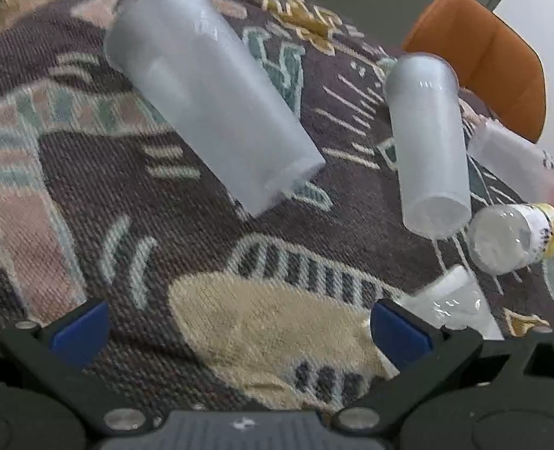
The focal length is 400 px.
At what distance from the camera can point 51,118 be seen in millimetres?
214

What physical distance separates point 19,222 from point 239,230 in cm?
12.4

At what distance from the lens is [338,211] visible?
288mm

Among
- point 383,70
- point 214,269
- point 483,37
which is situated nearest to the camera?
point 214,269

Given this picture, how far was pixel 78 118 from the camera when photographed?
226 mm

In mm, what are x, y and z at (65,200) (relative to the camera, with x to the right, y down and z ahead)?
(-110, -12, 188)

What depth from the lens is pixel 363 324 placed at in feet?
0.775

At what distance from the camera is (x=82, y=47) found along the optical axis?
0.849ft

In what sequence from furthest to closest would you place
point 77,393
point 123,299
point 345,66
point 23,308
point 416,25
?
point 416,25, point 345,66, point 123,299, point 23,308, point 77,393

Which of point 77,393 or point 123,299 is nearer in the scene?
point 77,393

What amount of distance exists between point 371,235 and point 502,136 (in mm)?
292

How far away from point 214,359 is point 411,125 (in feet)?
0.864

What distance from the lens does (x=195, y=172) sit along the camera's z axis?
9.58 inches

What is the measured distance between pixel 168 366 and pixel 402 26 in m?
1.909

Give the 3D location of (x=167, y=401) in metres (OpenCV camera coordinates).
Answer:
(-0.047, 0.079, 0.161)

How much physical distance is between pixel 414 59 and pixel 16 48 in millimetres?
369

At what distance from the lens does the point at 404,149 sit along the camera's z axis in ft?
1.088

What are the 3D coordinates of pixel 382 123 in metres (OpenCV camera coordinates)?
(0.111, -0.104, 0.398)

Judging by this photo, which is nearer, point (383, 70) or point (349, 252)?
point (349, 252)

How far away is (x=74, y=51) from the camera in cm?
25.3

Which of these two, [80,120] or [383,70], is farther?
[383,70]

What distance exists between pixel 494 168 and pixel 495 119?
22.6 cm

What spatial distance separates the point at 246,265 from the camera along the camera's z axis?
222 millimetres
